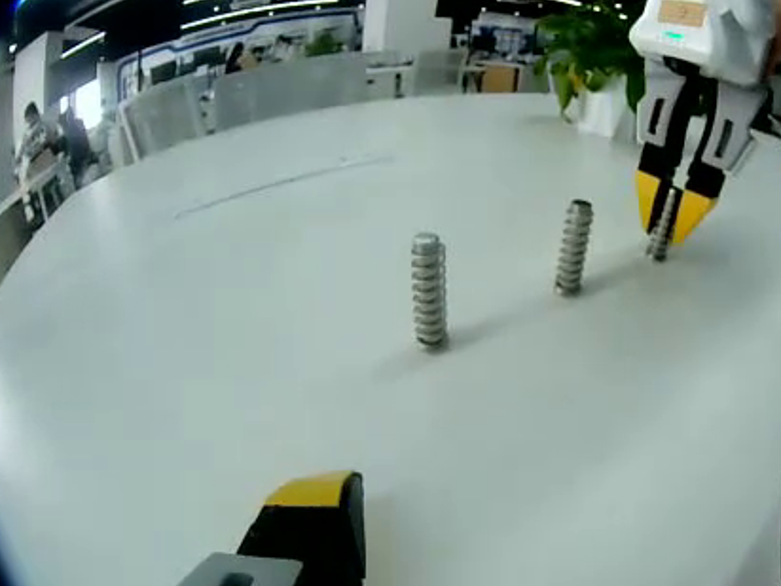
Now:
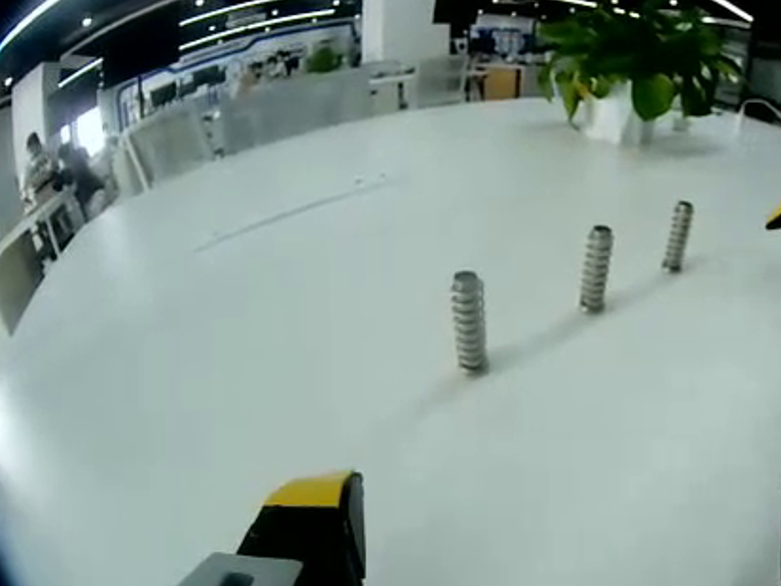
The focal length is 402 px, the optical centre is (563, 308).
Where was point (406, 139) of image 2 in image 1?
[398, 122]
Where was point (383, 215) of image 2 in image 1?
[363, 191]
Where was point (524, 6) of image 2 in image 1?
[527, 6]
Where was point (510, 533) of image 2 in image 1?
[458, 523]
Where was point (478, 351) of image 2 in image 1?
[438, 324]
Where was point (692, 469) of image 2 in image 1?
[669, 464]
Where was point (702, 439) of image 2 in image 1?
[681, 431]
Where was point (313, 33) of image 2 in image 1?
[316, 20]
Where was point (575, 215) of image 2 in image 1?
[559, 200]
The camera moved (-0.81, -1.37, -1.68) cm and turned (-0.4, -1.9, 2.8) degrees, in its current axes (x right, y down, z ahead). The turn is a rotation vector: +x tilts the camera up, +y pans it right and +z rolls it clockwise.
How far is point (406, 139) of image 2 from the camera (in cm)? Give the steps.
Same point in image 1: (398, 122)
Lens distortion: too large to triangulate
Estimated depth ≈ 67.5 cm
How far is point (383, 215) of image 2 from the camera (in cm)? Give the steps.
Same point in image 1: (363, 191)
Lens distortion: too large to triangulate
Estimated depth ≈ 37.9 cm
